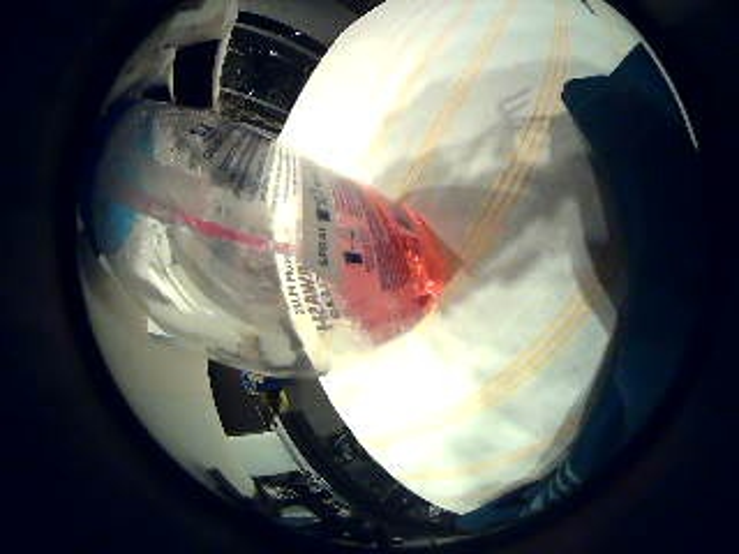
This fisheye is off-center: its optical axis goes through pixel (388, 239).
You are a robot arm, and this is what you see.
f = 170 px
How far back from the lens is the spot at <483, 278> in meters?
Answer:
Judging by eye, the spot at <483, 278> is 0.083 meters from the camera.
The spot at <382, 116> or the spot at <474, 268>, which one's closer?
Answer:
For the spot at <474, 268> versus the spot at <382, 116>, closer to the camera is the spot at <474, 268>.
Which would the camera see as farther away: the spot at <419, 368> or the spot at <331, 107>?
Answer:
Of the spot at <419, 368> and the spot at <331, 107>, the camera is farther from the spot at <331, 107>.
Could you estimate how far the spot at <532, 229> is from the camera in meters?
Answer:
The spot at <532, 229> has a depth from the camera of 0.071 meters.
